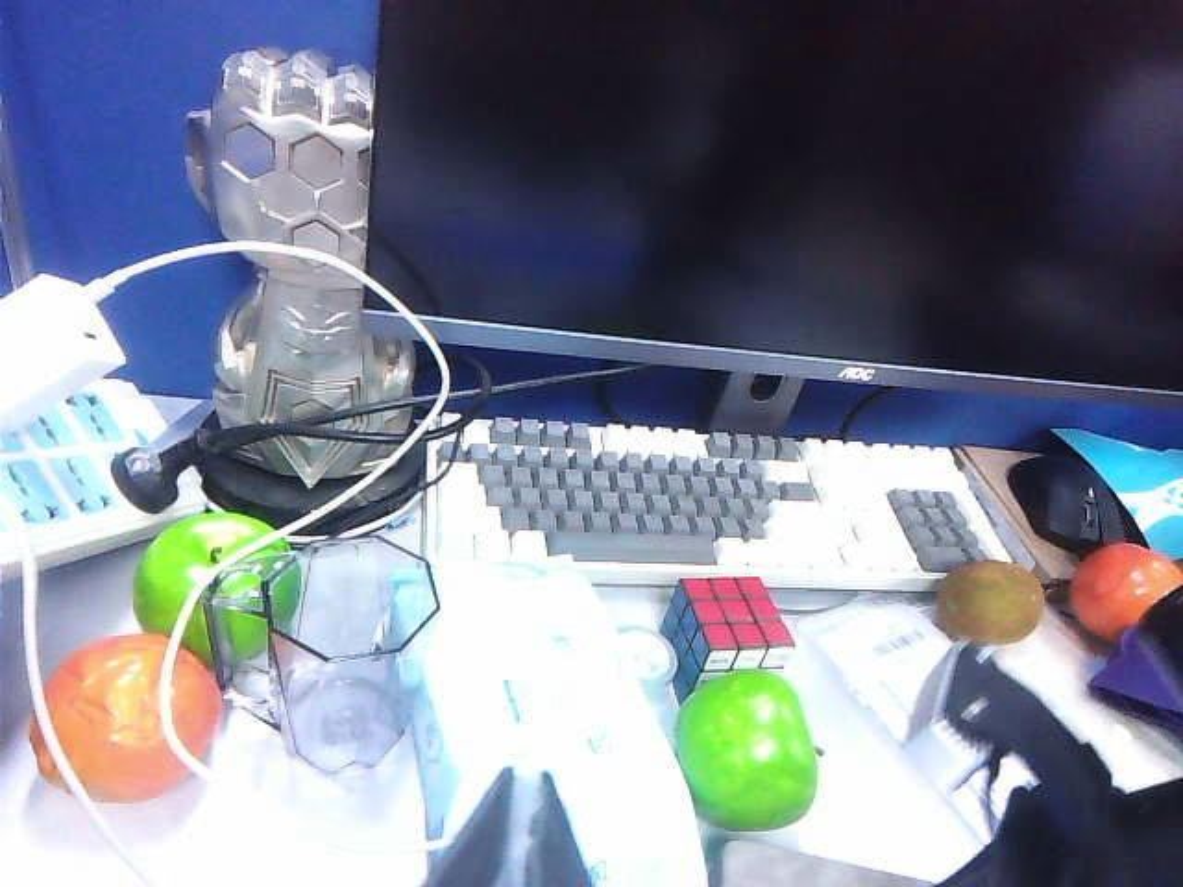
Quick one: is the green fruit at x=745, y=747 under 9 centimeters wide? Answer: Yes
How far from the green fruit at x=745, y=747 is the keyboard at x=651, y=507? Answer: About 0.213 meters, straight-line.
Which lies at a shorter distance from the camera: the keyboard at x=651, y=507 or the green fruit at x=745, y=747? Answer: The green fruit is nearer.
